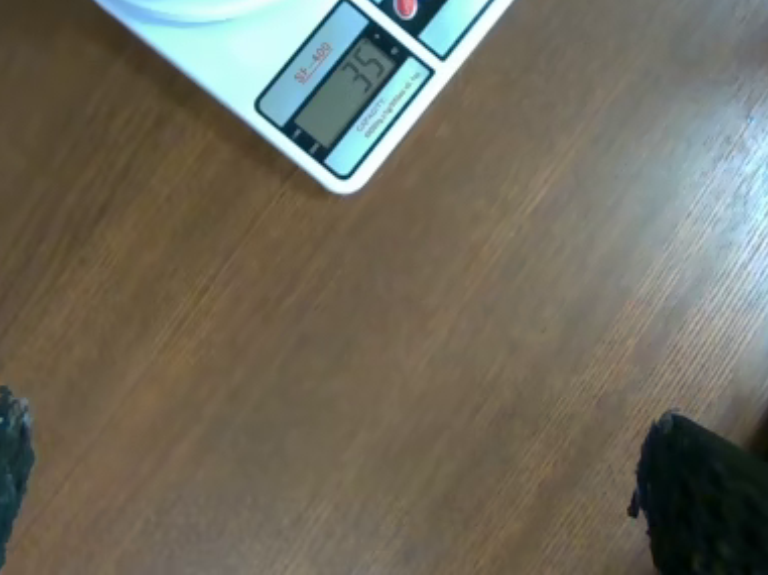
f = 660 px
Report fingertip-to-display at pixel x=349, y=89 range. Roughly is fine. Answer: The gap from the gripper tips to the display at pixel x=349, y=89 is around 23 cm.
